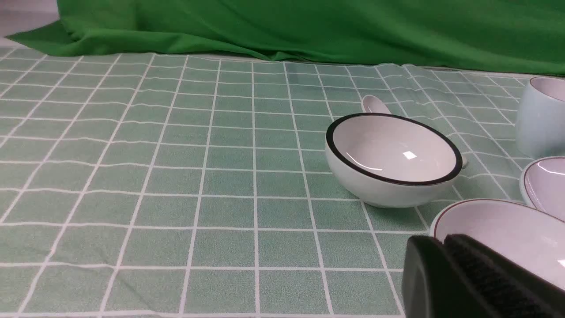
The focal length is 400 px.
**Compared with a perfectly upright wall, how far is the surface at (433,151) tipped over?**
44 deg

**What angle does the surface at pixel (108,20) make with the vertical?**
28 deg

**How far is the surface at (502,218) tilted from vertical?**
24 deg

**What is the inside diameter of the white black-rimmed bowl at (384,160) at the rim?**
4.1 inches

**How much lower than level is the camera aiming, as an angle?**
35 deg

